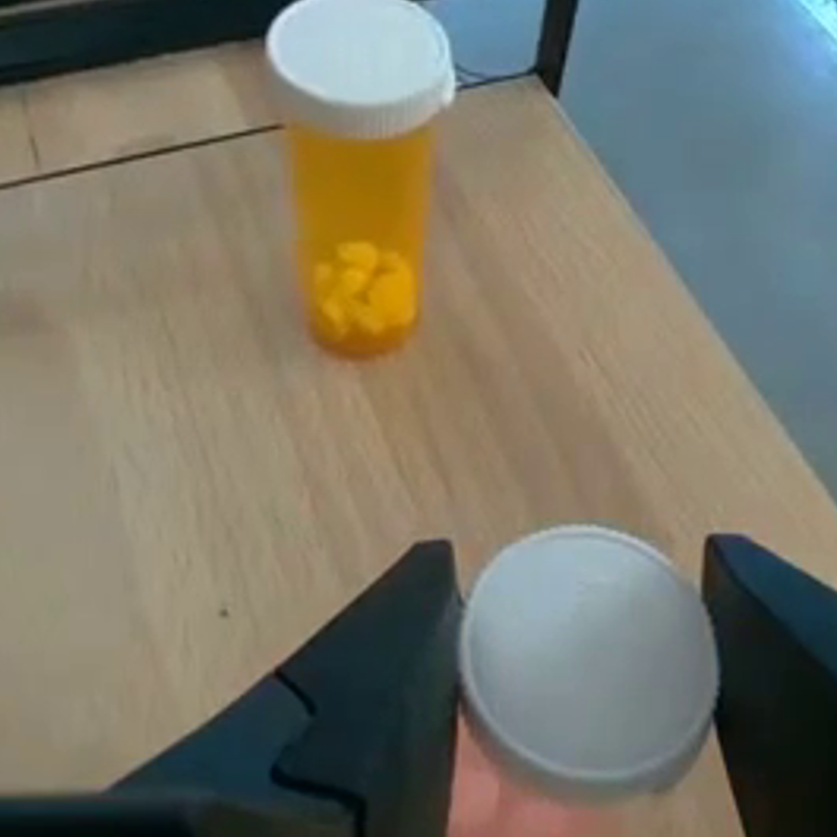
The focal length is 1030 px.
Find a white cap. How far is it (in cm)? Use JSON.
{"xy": [589, 658], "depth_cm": 9.5}
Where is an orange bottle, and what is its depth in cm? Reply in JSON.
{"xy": [358, 45], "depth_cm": 14.6}
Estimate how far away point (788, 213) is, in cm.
164.0
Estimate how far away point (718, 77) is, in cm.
181.6
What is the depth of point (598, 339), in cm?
19.6
